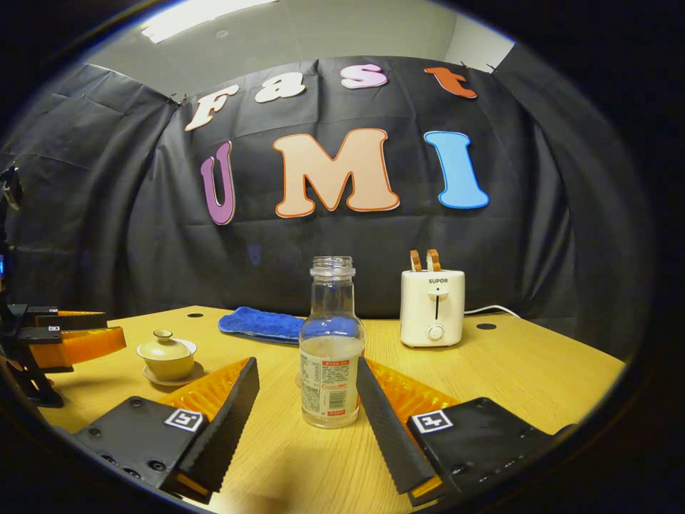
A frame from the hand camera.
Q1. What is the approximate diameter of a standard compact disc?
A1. About 12 centimetres

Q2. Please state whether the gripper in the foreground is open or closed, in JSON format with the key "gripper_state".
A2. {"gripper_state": "open"}

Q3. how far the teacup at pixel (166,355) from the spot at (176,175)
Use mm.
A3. 955 millimetres

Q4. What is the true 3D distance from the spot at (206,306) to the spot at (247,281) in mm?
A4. 239 millimetres

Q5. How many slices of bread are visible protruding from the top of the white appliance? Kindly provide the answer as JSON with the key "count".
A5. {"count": 2}

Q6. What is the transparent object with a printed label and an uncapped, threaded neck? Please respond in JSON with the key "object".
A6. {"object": "bottle"}

